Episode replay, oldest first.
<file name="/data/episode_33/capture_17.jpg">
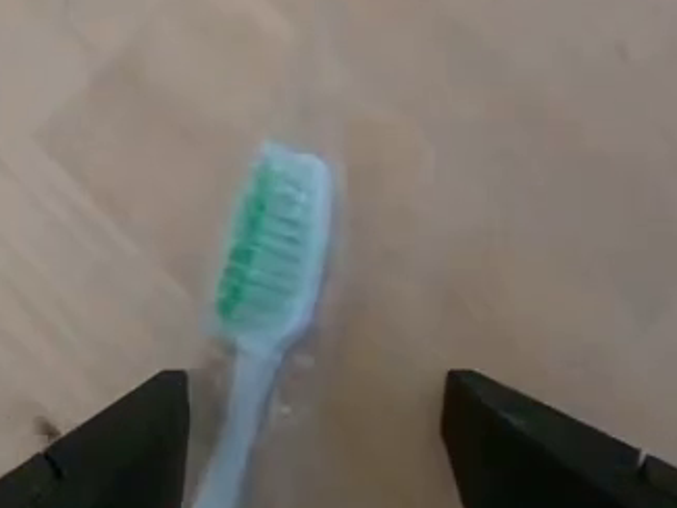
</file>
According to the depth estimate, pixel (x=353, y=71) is 12.0 cm from the camera.
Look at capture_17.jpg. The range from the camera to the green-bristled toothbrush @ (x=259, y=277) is 11.4 cm.
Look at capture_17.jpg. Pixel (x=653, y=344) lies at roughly 11.4 cm from the camera.
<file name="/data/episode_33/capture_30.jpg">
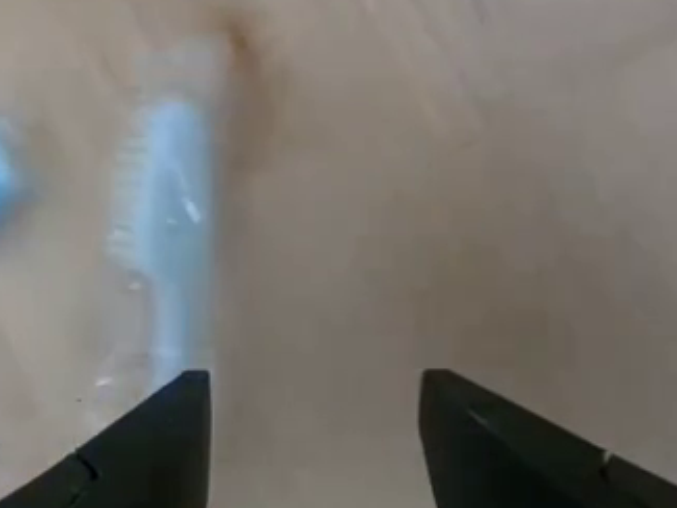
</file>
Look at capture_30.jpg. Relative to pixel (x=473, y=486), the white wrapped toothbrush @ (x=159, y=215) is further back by 3.9 cm.
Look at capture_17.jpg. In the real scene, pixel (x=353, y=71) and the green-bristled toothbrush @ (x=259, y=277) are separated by 4.0 cm, point to point.
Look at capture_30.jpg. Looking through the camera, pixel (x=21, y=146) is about 13.1 cm away.
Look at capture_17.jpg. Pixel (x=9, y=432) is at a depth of 10.8 cm.
